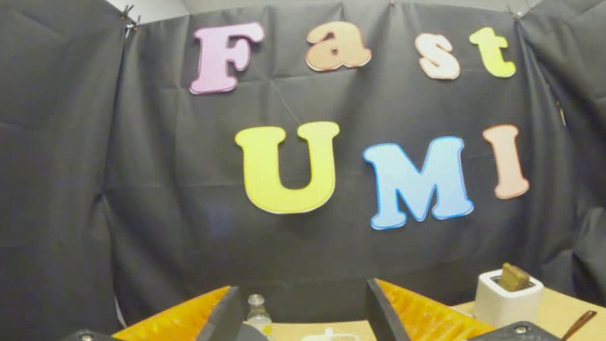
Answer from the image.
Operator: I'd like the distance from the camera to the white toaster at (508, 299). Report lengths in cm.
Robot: roughly 50.7 centimetres
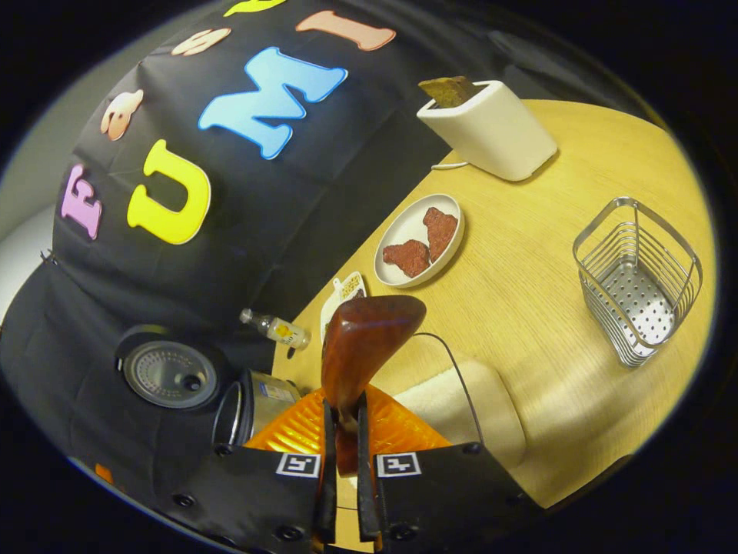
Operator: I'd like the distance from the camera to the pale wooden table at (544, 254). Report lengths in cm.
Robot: roughly 25.1 centimetres
